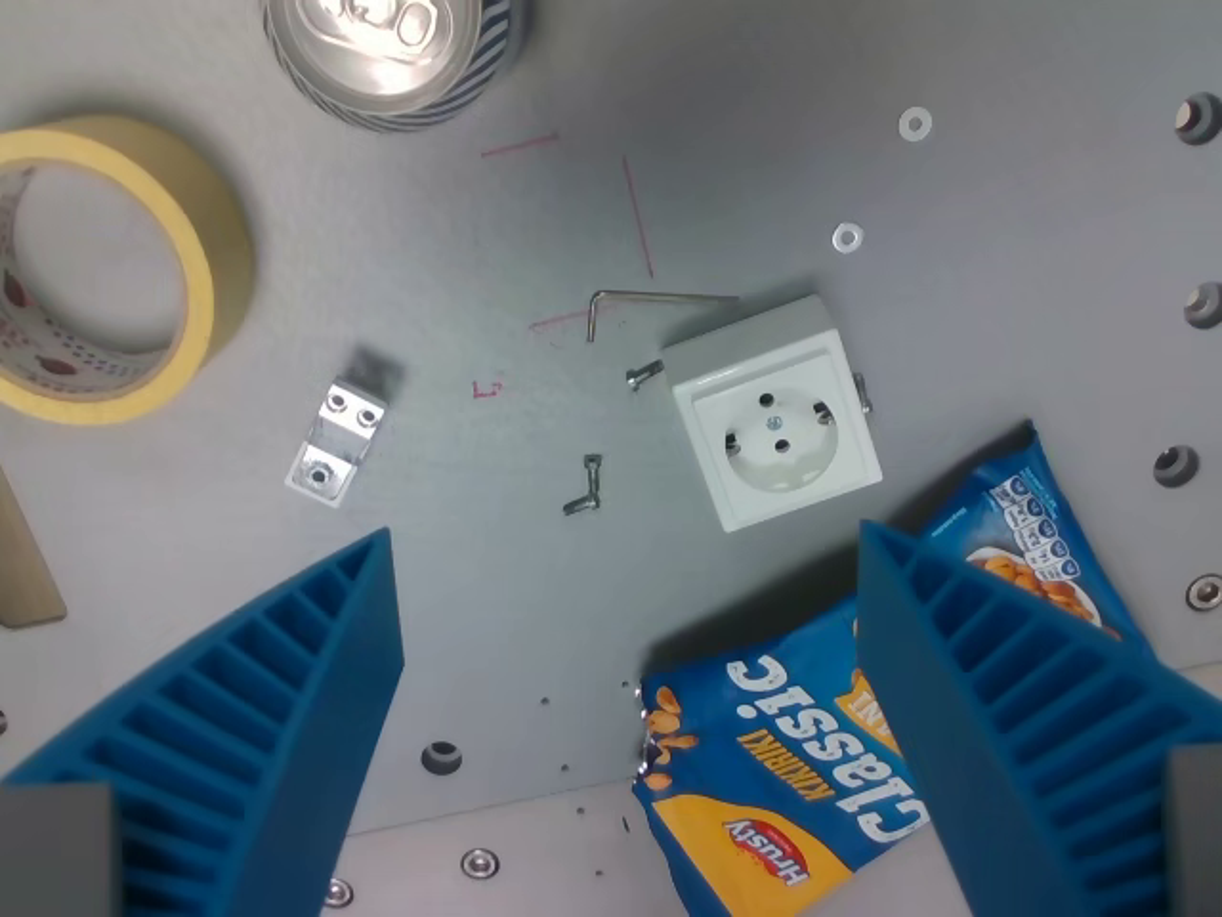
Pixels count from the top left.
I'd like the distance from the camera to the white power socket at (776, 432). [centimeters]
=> 42.9 centimeters.
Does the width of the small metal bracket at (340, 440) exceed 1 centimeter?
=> Yes.
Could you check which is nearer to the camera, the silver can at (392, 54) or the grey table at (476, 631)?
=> The silver can.
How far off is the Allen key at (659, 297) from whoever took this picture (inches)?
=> 17.3 inches.
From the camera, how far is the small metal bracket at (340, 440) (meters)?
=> 0.436 meters.
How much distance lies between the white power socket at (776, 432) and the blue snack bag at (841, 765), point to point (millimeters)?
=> 149 millimeters.
